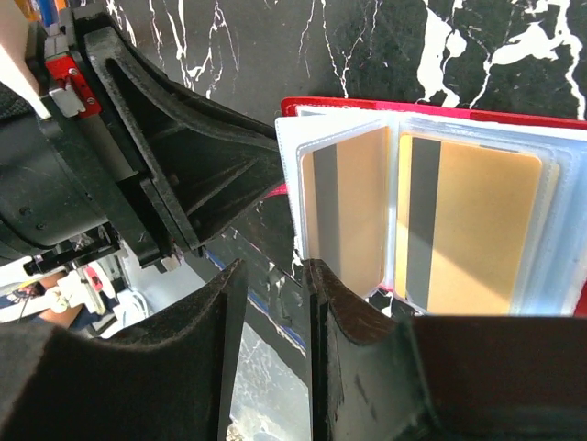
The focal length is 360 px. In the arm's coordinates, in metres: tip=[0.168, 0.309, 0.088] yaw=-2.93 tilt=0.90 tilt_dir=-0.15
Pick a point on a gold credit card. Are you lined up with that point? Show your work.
Gold credit card: pixel (465, 195)
Spot straight below the gripper: (382, 205)
Gap right in the picture ≈ 0.044 m
Gap up in the picture ≈ 0.030 m
Picture right, in the arm's axes = (cos(yaw), sin(yaw)) = (cos(-2.93), sin(-2.93)) = (-0.978, -0.210)
Picture up, in the arm's axes = (-sin(yaw), cos(yaw)) = (0.210, -0.978)
Move = gap right * picture right + gap up * picture up = 0.044 * (-0.978, -0.210) + 0.030 * (0.210, -0.978) = (-0.037, -0.039) m
Goal = tip + move = (0.168, 0.309) + (-0.037, -0.039) = (0.131, 0.270) m
Length of the move = sqrt((-0.037)^2 + (-0.039)^2) = 0.054 m
Lined up (within 0.02 m)? 0.054 >= 0.02, so no
